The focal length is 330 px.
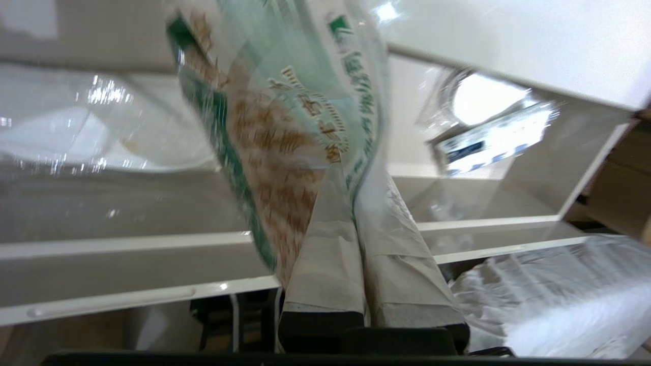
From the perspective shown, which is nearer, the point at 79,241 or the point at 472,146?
the point at 79,241

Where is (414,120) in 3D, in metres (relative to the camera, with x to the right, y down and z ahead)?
(0.154, -0.116, 0.568)

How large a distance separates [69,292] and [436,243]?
1.377 feet

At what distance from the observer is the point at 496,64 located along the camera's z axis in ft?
1.045

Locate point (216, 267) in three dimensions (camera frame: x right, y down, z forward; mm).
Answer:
(-111, 81, 339)

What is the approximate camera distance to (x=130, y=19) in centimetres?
36.1

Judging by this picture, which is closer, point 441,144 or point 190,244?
point 190,244

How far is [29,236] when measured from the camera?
307mm

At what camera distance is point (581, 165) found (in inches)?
24.40

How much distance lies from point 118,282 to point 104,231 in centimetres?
6.7

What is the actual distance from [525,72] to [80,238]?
47.6 cm

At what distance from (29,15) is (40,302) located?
281 mm

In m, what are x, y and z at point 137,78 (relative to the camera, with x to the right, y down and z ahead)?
(-0.217, -0.127, 0.383)

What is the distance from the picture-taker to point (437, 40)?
0.281 metres

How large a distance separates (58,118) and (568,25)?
0.522 metres

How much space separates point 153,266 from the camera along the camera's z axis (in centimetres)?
32.0

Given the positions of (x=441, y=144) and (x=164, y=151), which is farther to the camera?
(x=441, y=144)

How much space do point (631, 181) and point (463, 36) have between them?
2.719ft

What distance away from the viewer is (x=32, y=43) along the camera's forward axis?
34.1 centimetres

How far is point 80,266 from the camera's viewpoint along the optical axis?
29.7 centimetres

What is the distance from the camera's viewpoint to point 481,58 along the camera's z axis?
1.012 feet
